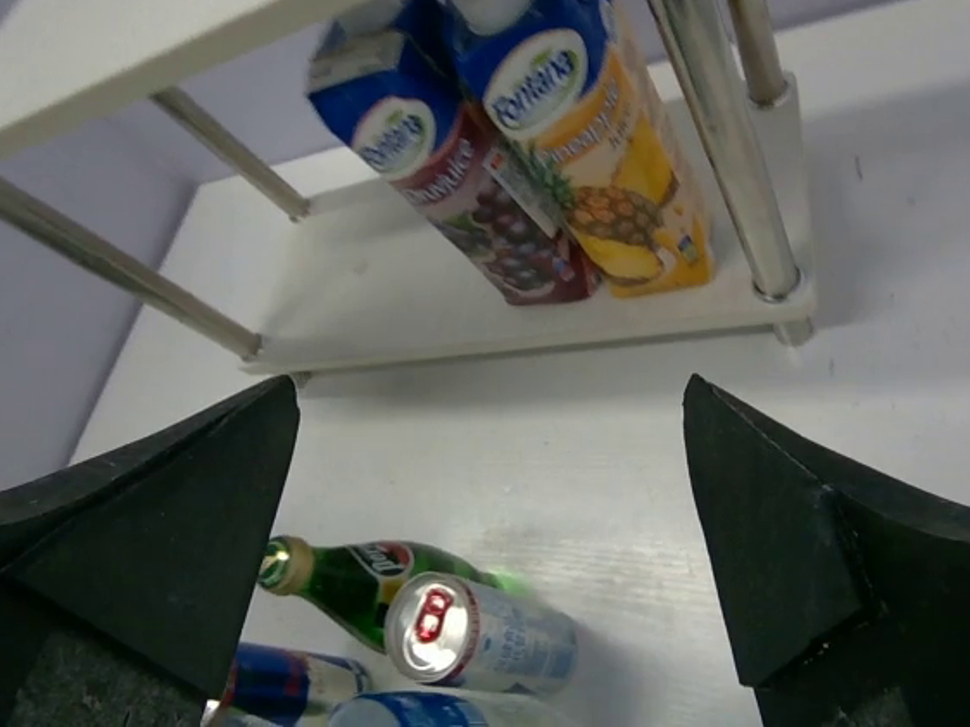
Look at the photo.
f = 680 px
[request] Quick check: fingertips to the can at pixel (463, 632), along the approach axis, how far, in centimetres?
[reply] Only counting the approach direction, the can at pixel (463, 632) is forward of the fingertip plane by 0.8 cm.
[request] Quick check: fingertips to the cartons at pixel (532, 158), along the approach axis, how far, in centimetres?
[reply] Only counting the approach direction, the cartons at pixel (532, 158) is forward of the fingertip plane by 19.4 cm.
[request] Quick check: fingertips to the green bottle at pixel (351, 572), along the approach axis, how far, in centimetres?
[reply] Only counting the approach direction, the green bottle at pixel (351, 572) is forward of the fingertip plane by 4.1 cm.
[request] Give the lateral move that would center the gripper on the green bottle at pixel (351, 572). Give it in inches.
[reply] Taken left-right from the claw, the green bottle at pixel (351, 572) is located 3.2 in left.
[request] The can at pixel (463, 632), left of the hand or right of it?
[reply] With respect to the fingers, the can at pixel (463, 632) is located on the left.
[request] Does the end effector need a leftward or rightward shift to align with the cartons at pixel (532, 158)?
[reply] The cartons at pixel (532, 158) is positioned to the gripper's right.
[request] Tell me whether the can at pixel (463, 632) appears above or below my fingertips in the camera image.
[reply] The can at pixel (463, 632) appears below the fingertips in the camera image.
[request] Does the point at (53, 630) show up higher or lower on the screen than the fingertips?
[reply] In the picture, the point at (53, 630) appears lower than the fingertips.
